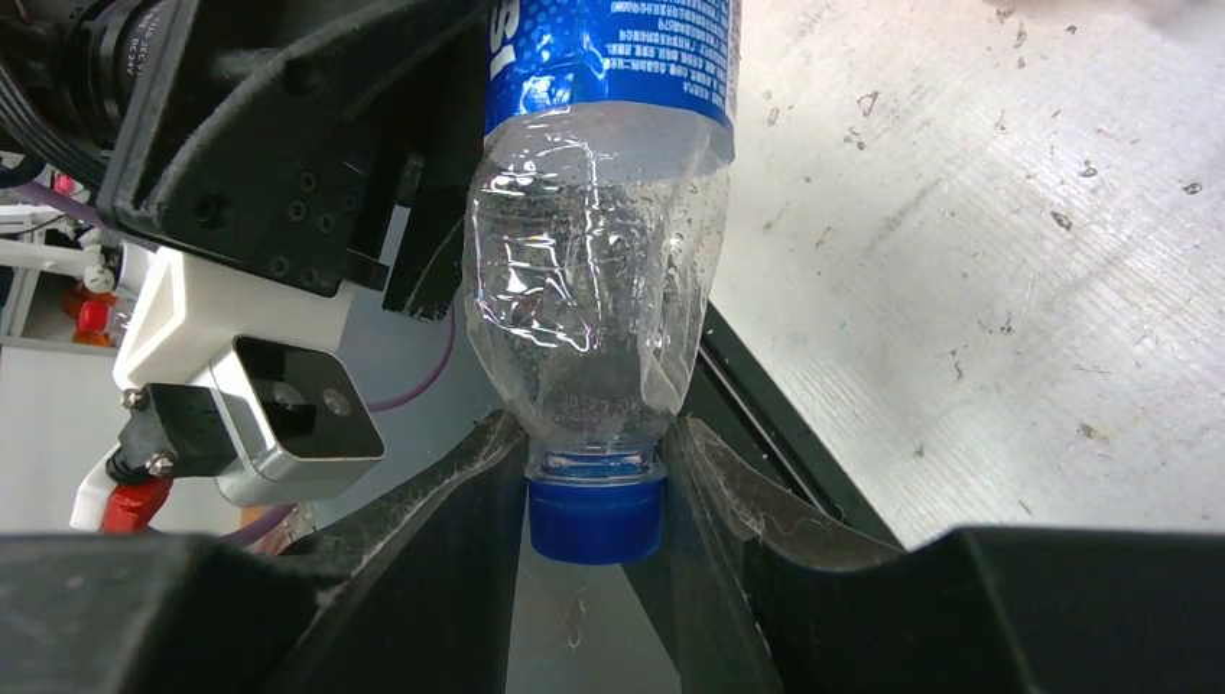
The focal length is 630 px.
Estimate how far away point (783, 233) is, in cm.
37.9
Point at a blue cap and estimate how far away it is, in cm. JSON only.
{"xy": [597, 524], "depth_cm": 12.5}
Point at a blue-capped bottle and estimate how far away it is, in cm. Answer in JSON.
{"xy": [597, 201], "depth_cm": 12.0}
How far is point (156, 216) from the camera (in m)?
0.119
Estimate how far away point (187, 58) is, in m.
0.121
